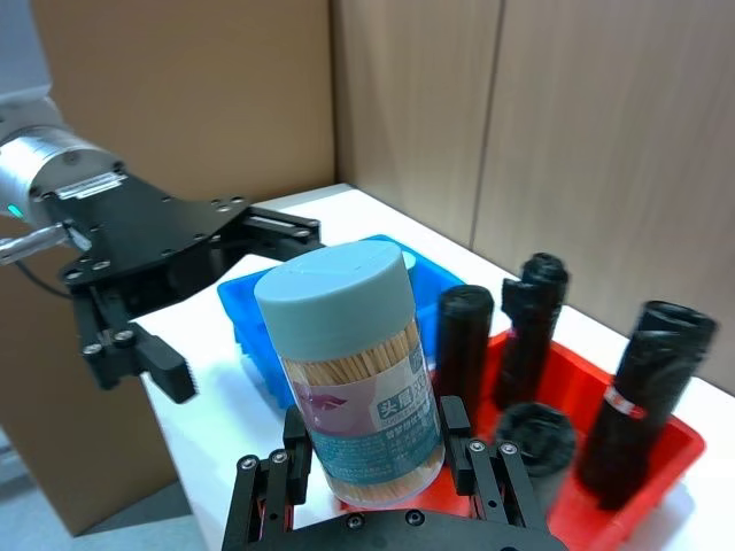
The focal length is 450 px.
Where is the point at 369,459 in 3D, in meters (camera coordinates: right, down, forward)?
(0.001, 0.055, 0.135)

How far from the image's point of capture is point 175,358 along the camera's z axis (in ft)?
0.490

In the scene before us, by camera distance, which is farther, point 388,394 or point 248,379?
point 248,379

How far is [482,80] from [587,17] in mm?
152

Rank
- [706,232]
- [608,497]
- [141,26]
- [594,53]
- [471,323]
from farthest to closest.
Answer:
[141,26]
[594,53]
[706,232]
[608,497]
[471,323]

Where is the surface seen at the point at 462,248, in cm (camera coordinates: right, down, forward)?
(15.5, -4.5, 72.6)

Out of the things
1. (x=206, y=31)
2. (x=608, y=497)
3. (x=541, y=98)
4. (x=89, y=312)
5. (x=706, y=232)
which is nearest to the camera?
(x=89, y=312)

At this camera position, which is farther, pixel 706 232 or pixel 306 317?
pixel 706 232

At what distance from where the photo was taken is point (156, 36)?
670mm

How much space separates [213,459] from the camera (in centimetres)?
39.9

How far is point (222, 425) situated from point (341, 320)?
36.4 centimetres

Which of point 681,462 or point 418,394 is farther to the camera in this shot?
point 681,462

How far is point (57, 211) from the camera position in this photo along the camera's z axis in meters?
0.217

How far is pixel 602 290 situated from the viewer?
0.551 metres

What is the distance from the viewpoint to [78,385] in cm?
80.8

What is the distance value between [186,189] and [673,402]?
2.503 ft

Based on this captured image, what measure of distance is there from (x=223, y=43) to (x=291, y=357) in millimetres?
752

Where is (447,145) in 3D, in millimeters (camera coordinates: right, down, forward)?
(125, -200, 689)

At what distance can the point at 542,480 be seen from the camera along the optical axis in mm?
205

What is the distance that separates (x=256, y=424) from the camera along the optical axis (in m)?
0.431

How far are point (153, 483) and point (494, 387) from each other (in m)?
0.917

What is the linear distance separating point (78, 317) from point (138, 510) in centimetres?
105.8

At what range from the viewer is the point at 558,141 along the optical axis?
0.537m
